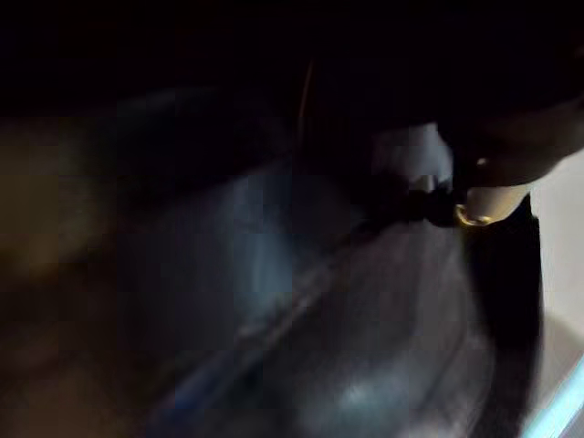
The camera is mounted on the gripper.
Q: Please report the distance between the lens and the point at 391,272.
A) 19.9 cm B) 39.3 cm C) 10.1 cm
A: C
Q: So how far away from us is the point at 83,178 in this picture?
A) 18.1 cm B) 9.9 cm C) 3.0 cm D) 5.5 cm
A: D
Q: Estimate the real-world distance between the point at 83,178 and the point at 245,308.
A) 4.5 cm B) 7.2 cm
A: A
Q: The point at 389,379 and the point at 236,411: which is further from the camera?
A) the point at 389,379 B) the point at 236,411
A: A
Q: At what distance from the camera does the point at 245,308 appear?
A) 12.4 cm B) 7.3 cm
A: B
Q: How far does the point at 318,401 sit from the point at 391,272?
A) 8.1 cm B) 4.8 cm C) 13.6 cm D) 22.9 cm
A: B
